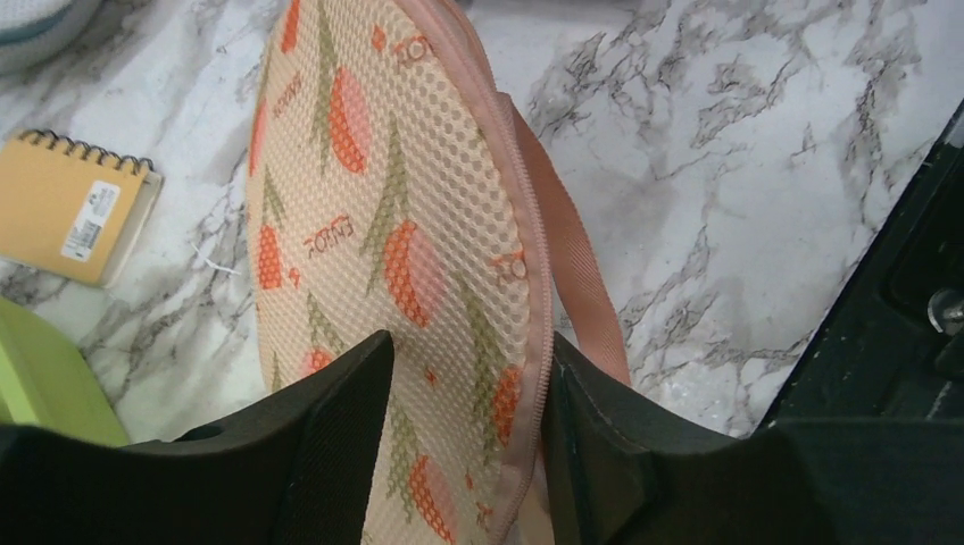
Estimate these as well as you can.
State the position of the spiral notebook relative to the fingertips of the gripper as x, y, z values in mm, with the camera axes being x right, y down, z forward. (-248, -74, 156)
